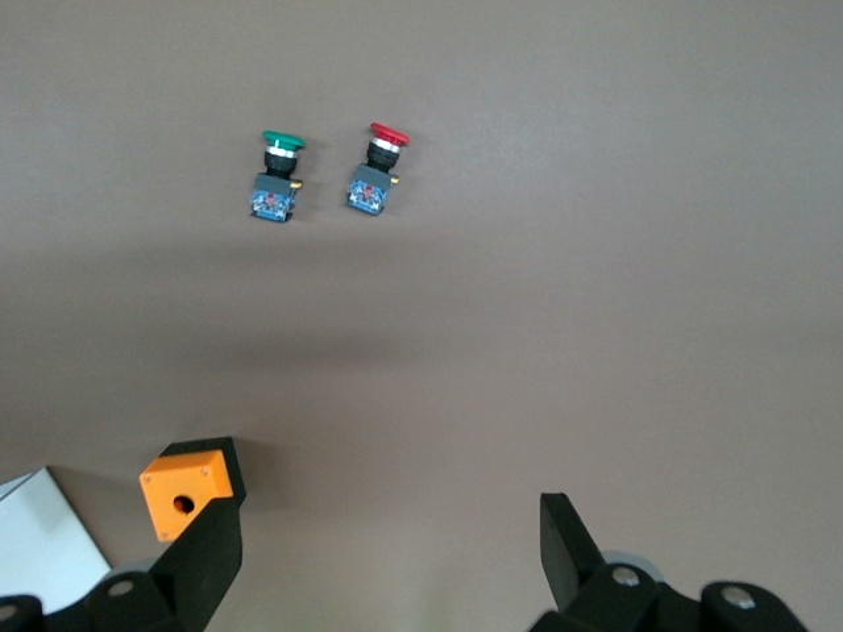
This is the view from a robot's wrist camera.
fingertips—the orange square box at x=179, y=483 distance (cm)? Answer in a sentence.

Right now, the orange square box is 42.3 cm from the gripper tips.

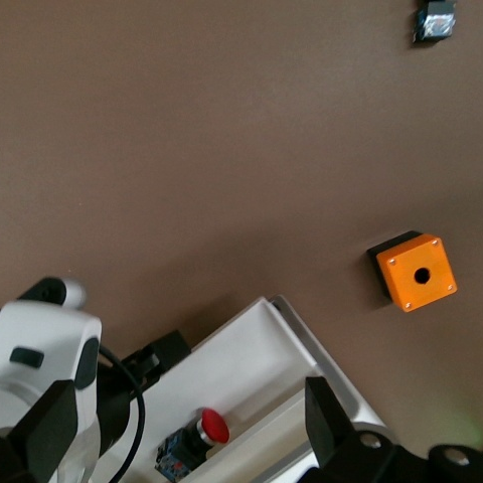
fingertips—the red button distance (cm)? Answer in a sentence.

Right now, the red button is 29.1 cm from the gripper tips.

